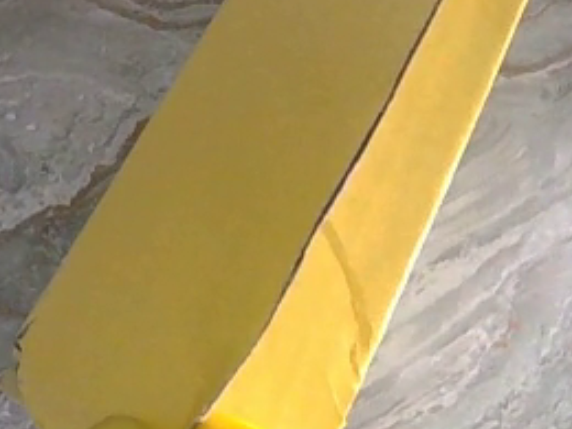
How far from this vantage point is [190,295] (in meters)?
0.111

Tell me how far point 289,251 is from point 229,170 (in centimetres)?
1.4

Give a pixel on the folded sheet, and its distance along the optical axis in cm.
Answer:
(361, 14), 12.3 cm

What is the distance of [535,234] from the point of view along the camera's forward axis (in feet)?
1.012

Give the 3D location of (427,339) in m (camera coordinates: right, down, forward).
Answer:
(0.045, 0.040, 0.296)

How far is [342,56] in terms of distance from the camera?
0.396ft

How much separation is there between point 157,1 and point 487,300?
0.147 m

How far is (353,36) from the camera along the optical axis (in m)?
0.122

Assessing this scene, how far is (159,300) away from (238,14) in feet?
0.143

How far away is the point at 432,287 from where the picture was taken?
0.972ft

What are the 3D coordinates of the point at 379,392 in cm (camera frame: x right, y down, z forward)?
(2.9, 5.7, 29.1)

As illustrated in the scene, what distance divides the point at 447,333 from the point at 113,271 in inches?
7.91

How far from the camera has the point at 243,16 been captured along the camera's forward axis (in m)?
0.125

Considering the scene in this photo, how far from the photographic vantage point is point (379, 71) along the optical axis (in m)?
0.119

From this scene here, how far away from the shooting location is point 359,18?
0.402 ft
